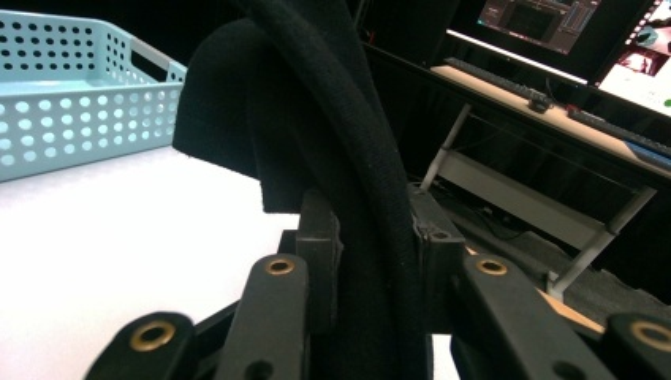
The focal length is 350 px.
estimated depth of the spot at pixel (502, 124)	1.57 m.
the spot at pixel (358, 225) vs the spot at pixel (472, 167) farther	The spot at pixel (472, 167).
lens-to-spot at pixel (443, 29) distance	1.44 m.
